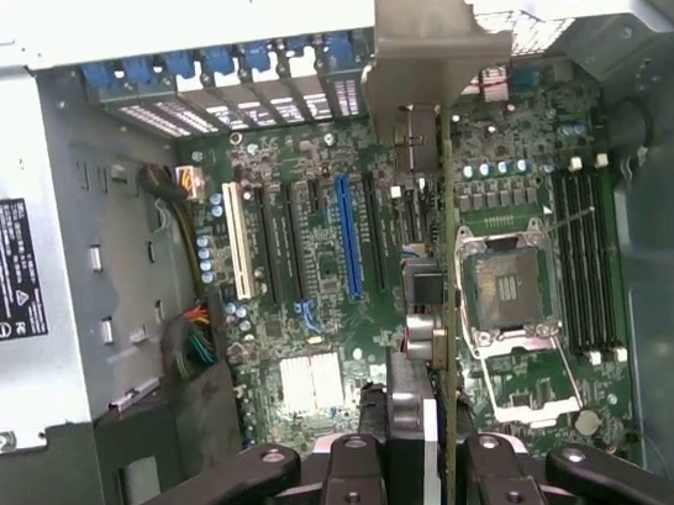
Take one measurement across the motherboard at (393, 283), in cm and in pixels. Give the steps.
Real size ≈ 30.2 cm
Opposite edges: (224, 308), (615, 252)
Size in pixels = √((615 - 224)² + (308 - 252)²) = 395 px
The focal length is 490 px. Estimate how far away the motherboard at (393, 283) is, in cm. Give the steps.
Depth = focal length × real size / size in pixels = 490 × 30.2 / 395 = 37.5 cm
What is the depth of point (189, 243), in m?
0.362
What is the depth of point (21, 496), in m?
0.223
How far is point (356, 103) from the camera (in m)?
0.326
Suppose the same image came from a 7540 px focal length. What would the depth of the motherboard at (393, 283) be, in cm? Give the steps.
Depth = focal length × real size / size in pixels = 7540 × 30.2 / 395 = 576.5 cm
